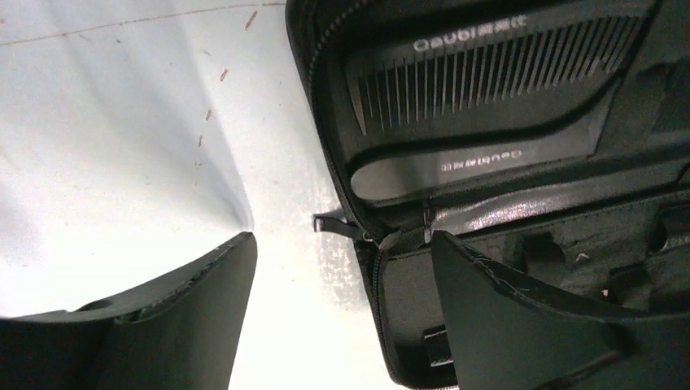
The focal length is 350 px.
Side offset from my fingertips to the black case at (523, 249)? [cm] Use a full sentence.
The sideways correction needed to align the end effector with the black case at (523, 249) is 8.5 cm right.

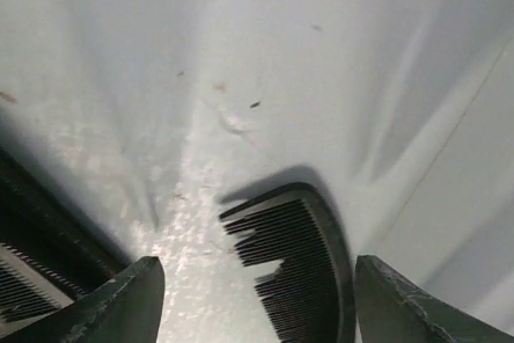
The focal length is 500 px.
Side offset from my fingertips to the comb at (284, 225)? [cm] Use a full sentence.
The sideways correction needed to align the end effector with the comb at (284, 225) is 0.9 cm right.

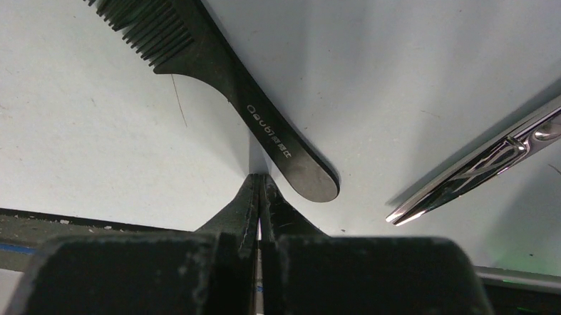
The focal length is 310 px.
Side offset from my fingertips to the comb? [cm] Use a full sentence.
The sideways correction needed to align the end effector with the comb is 3.5 cm left.

